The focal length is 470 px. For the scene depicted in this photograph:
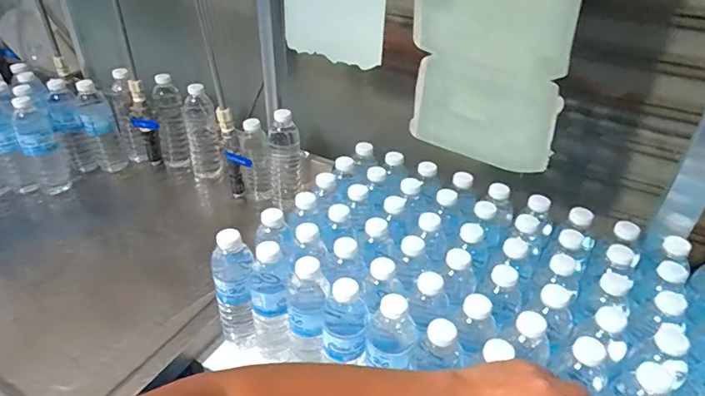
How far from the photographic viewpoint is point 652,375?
49.1 centimetres

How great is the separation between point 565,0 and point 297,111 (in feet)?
1.836

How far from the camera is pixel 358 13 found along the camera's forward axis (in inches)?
30.90

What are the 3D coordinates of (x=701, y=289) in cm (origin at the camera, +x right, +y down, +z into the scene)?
(47.4, 12.4, 64.6)

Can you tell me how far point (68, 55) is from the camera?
1.453 metres

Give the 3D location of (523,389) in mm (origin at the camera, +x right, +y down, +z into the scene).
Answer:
(153, 171, 423)

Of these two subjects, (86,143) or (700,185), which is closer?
(700,185)

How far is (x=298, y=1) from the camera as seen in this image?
84.6cm

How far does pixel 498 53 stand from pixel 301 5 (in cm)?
36.5

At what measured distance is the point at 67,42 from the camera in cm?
138.4

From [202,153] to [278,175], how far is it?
8.78 inches

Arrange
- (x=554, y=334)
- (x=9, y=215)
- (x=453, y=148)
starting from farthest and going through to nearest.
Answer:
(x=9, y=215) → (x=453, y=148) → (x=554, y=334)

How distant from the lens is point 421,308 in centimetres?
60.8

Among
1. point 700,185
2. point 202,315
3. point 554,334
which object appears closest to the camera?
point 554,334

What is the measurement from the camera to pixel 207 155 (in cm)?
105.7

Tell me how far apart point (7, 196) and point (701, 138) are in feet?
4.165

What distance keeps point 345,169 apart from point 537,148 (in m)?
0.315

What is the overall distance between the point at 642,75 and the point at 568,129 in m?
0.250

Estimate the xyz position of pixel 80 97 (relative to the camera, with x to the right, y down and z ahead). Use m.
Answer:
(-0.594, -0.219, 1.037)

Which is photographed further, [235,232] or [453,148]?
[453,148]

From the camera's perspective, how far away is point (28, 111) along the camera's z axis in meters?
0.979

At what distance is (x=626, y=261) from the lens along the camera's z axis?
63.8 cm

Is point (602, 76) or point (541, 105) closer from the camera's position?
point (541, 105)
